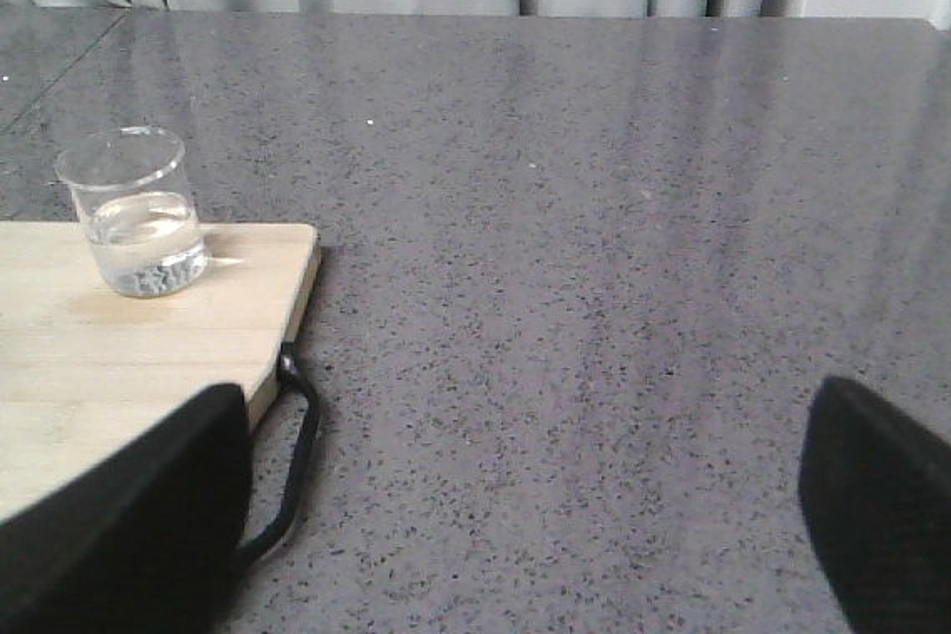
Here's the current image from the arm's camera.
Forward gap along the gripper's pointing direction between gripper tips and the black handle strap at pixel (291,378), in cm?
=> The forward distance from the fingertips along the tool axis to the black handle strap at pixel (291,378) is 19.1 centimetres.
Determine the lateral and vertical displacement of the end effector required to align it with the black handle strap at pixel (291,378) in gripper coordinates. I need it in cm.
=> To center the black handle strap at pixel (291,378) on the tool axis, the gripper moves 9.9 centimetres left and 10.8 centimetres down.
